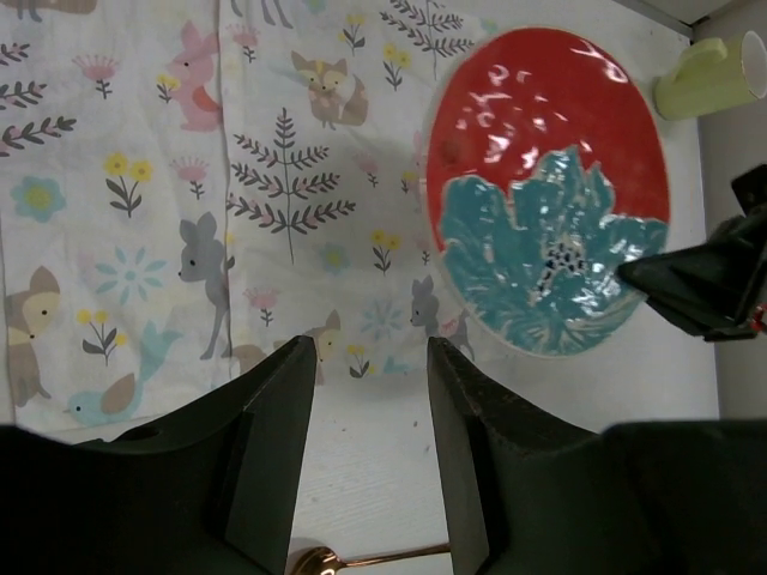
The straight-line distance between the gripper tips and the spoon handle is 0.35m.
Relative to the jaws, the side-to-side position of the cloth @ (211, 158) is 0.12m left.
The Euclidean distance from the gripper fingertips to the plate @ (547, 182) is 0.22m.
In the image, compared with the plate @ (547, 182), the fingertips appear lower.
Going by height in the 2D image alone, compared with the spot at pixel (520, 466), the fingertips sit higher.
